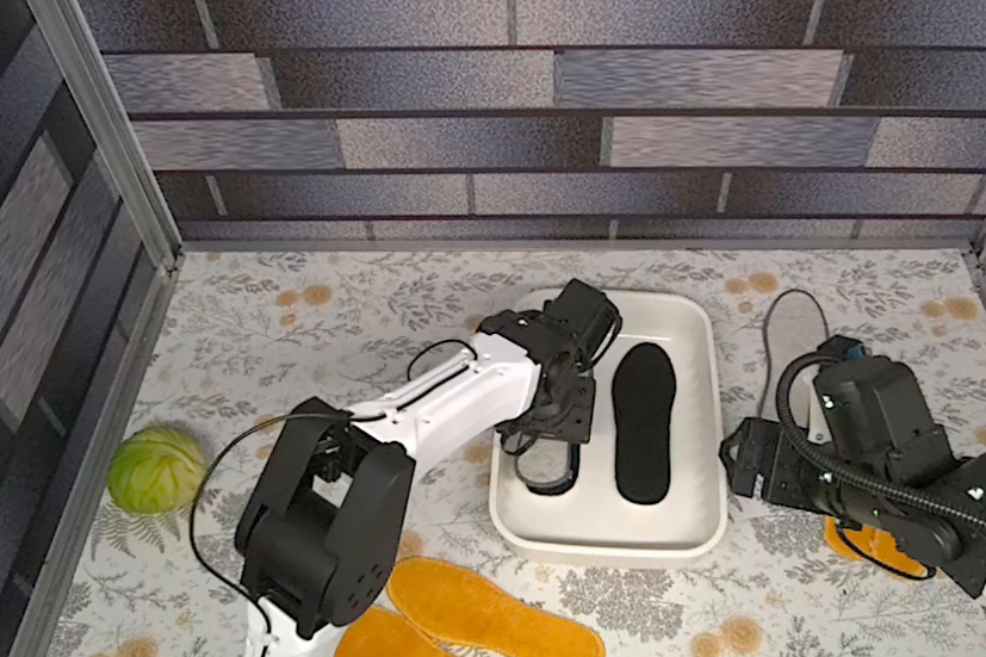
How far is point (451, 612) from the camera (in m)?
0.894
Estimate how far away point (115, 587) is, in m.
0.920
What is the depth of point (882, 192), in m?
1.216
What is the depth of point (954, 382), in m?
1.090
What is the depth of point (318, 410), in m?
0.583
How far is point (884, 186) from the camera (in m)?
1.210
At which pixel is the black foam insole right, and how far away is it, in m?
(645, 378), 1.080 m
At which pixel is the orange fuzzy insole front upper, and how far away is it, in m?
(444, 602), 0.899 m
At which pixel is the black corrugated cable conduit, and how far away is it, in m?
(893, 508), 0.578 m
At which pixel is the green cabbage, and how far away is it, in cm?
(159, 468), 91.7 cm
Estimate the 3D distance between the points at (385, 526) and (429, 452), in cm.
6.7
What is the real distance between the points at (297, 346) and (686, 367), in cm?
50.2
